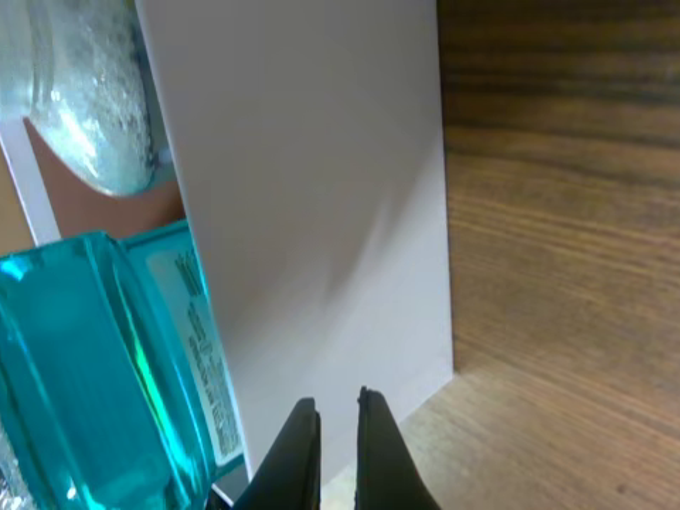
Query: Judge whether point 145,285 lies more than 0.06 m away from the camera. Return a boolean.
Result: True
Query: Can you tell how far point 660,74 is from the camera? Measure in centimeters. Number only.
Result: 11
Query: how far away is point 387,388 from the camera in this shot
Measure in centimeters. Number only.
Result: 15
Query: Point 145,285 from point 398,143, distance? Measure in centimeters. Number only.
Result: 8
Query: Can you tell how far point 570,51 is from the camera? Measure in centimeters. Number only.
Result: 12
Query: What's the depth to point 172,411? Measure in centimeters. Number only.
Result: 11
